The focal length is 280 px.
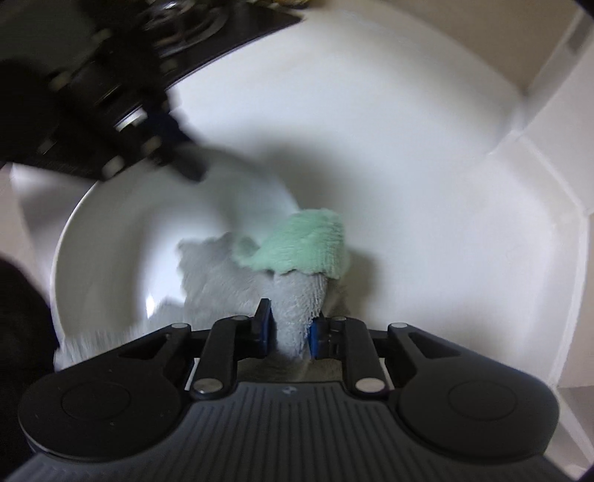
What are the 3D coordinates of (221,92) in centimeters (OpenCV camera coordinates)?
(-10.8, -21.7, 31.2)

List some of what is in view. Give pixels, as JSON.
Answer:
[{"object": "bowl", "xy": [123, 241]}]

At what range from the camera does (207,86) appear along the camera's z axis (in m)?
0.315

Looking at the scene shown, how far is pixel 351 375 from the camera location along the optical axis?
6.2 centimetres

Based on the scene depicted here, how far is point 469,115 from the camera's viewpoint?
30.2 centimetres

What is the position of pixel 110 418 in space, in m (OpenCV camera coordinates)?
(-0.041, 0.035, 0.040)

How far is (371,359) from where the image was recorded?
70 millimetres

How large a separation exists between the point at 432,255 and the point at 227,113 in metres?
0.285

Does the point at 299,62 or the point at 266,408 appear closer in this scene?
the point at 266,408

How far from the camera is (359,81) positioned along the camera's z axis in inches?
12.73

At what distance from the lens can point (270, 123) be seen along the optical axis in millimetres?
295

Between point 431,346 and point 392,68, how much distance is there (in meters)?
0.414

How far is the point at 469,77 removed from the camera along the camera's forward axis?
1.055 feet

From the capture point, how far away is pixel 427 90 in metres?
0.315

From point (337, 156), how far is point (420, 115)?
0.448ft

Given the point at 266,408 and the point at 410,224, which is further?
the point at 410,224

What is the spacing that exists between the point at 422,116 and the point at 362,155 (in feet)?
0.372
